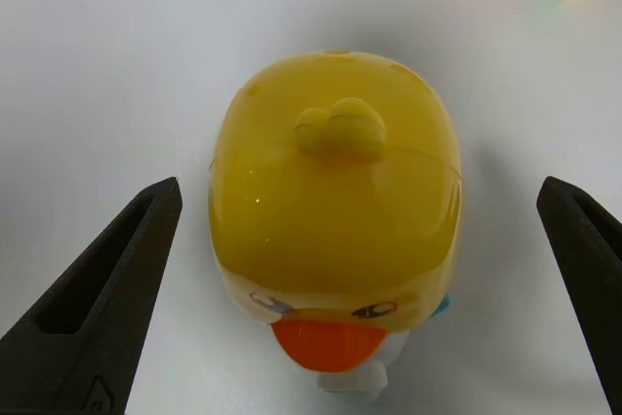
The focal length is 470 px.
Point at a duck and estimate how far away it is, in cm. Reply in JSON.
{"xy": [335, 201], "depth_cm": 7.0}
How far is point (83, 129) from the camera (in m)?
0.206
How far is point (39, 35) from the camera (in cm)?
21.9
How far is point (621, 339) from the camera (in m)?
0.083
